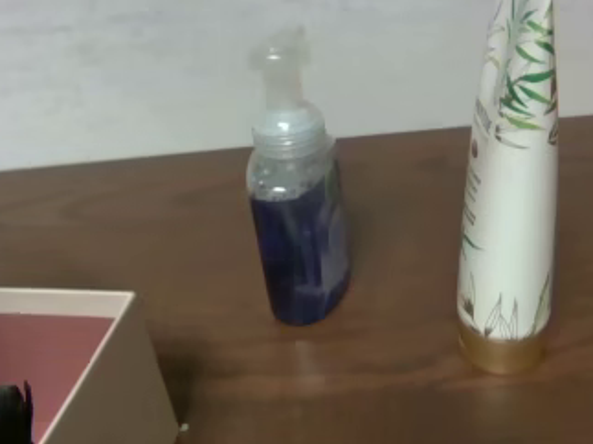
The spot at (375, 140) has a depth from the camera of 0.592 m.
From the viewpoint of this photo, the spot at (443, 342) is 0.344 m away.
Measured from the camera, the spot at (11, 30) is 0.550 m away.
